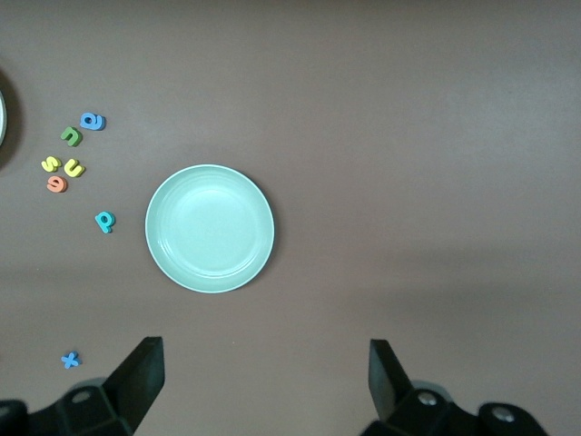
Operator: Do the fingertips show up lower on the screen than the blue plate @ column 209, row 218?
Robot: yes
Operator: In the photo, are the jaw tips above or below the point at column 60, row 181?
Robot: below
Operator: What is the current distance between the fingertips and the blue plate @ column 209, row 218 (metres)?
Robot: approximately 0.408 metres
